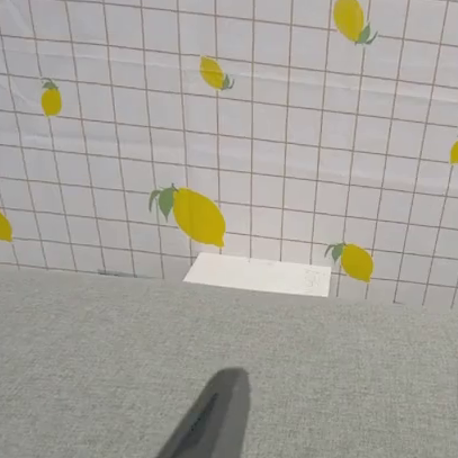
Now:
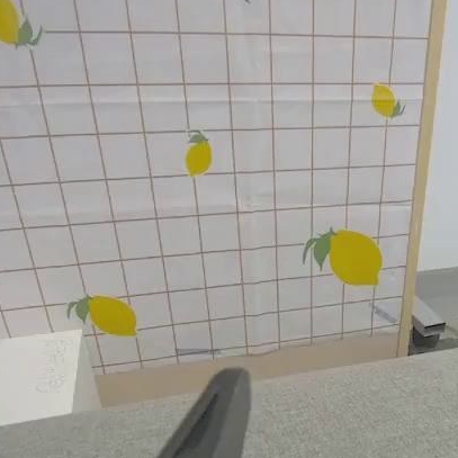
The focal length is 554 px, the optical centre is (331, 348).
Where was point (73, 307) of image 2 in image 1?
[331, 249]
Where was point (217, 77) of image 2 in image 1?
out of view
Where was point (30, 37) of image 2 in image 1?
[367, 38]
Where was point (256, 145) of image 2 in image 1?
out of view
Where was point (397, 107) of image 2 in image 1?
out of view
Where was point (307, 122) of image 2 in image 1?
out of view
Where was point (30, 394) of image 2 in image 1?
hidden
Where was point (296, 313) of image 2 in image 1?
out of view
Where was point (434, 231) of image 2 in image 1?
out of view
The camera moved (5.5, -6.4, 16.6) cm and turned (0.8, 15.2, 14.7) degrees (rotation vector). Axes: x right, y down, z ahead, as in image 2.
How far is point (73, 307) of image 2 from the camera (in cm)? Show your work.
Same point in image 1: (331, 249)
Lens distortion: small
With the camera's turn undone = (331, 249) rotated by (-0.8, -15.2, -14.7) degrees = (157, 276)
Disparity in x = 157 − 73 = 84 px
Pixels from centre = 157 − 331 = -174 px
Depth = (focal length × move right − pixels from centre × move ahead) ÷ disparity = (554 × 5.5 − (-174) × 16.6) ÷ 84 = (3047 − (-2888.4)) ÷ 84 = 5935.4 ÷ 84 = 70.7 cm
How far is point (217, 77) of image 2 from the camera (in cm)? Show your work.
Same point in image 1: out of view, so can't triangulate
Estimated depth ≈ 62.6 cm
